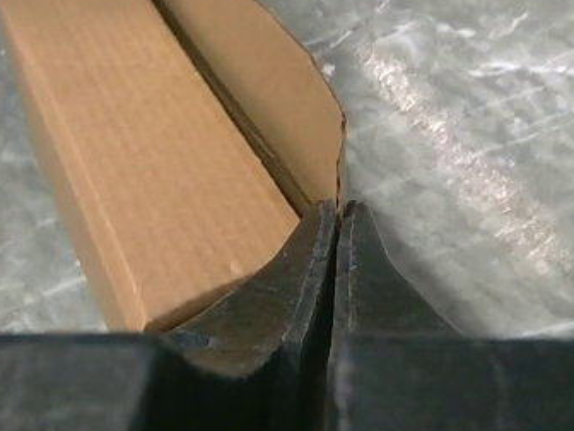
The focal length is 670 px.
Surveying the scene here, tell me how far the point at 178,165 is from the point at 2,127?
0.243 m

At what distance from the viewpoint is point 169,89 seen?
201mm

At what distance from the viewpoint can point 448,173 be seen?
273mm

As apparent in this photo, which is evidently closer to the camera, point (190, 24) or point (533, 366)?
point (533, 366)

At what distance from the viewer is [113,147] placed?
0.187 metres

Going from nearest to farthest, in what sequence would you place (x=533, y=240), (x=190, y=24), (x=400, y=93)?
(x=190, y=24) < (x=533, y=240) < (x=400, y=93)

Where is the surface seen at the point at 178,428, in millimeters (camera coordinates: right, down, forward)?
(-6, 12, 41)

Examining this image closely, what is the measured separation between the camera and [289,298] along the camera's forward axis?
0.093 meters

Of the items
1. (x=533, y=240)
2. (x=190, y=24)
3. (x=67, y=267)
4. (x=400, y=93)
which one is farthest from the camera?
(x=67, y=267)

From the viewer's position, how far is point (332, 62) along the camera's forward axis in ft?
1.019

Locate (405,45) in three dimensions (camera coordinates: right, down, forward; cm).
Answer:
(5.4, -7.7, 29.7)

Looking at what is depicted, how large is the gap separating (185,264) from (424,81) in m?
0.167

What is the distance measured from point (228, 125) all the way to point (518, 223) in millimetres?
129

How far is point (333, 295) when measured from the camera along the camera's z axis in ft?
0.336

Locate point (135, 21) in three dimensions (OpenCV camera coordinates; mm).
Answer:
(-50, -65, 224)

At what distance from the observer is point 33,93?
0.207 meters

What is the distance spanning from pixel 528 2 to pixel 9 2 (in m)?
0.207

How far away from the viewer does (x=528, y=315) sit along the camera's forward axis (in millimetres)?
247

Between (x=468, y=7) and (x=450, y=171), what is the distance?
78 millimetres

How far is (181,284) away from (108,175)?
40 millimetres

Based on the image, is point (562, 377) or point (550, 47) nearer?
point (562, 377)

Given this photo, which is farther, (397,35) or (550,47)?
(397,35)

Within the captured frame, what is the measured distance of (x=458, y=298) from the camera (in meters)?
0.259
